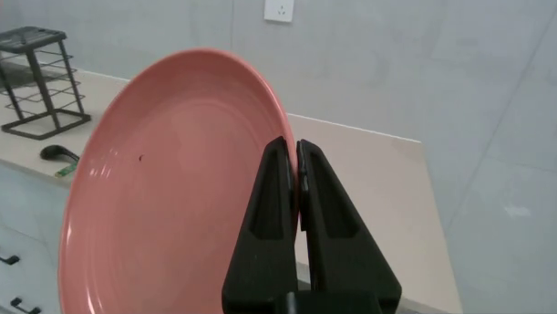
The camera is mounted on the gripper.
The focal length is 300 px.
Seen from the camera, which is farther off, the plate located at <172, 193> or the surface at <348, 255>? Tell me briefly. The farther one is the plate located at <172, 193>.
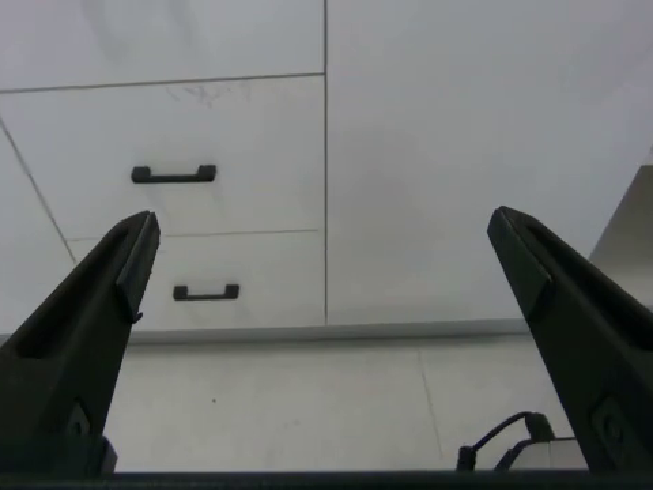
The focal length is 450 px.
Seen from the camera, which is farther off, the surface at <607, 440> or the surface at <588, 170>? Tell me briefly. The farther one is the surface at <588, 170>.
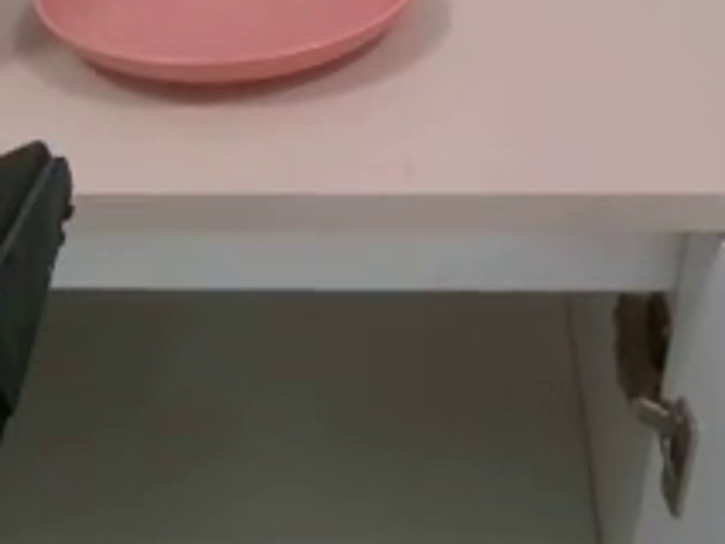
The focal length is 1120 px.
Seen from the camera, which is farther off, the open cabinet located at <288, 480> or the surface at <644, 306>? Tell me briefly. The farther one is the open cabinet located at <288, 480>.
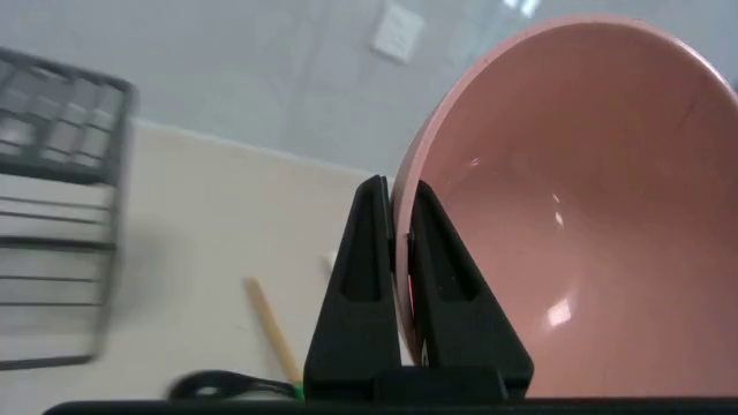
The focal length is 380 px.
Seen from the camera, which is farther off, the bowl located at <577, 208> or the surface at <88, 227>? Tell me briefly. The farther one is the surface at <88, 227>.
